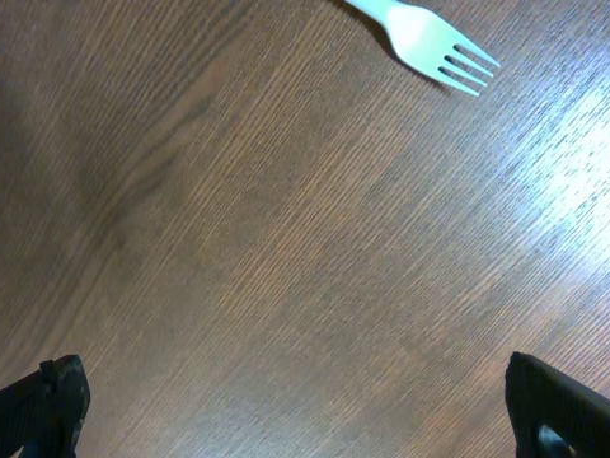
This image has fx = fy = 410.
[request] is the spot at (418,73) nearer to camera compared to the spot at (426,346)
Answer yes or no.
[reply] Yes.
[request] The spot at (566,20) or the spot at (554,375), which one's closer? Use a full sentence.
[reply] Looking at the spot at (554,375) and the spot at (566,20), what sits nearer the lens is the spot at (554,375).
[request] i need the depth for the spot at (604,425)
Use a full sentence.
[reply] From the lens, the spot at (604,425) is about 2.7 inches away.
[request] Compared with the spot at (285,353), is the spot at (365,130) farther from the camera? Answer yes or no.
[reply] No.
[request] How much distance lies between the spot at (566,20) and the spot at (426,346), point to point? Use a full sentence.
[reply] The estimated distance from the spot at (426,346) to the spot at (566,20) is 7.4 inches.
